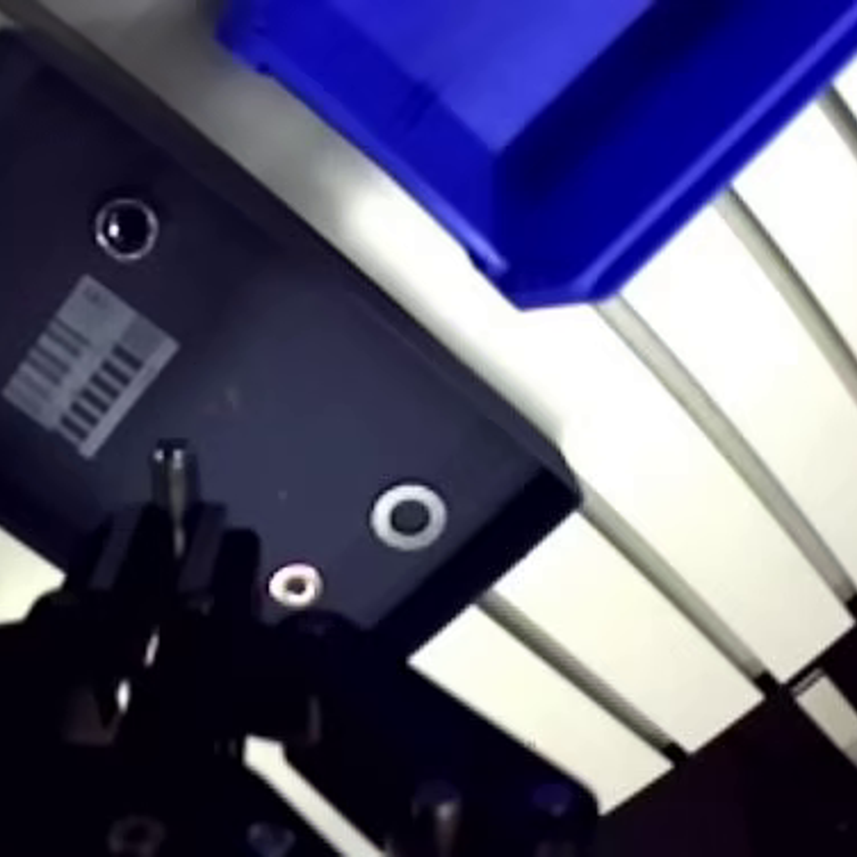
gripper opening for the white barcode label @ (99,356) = 0.035 metres
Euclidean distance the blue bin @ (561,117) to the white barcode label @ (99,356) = 0.153 metres
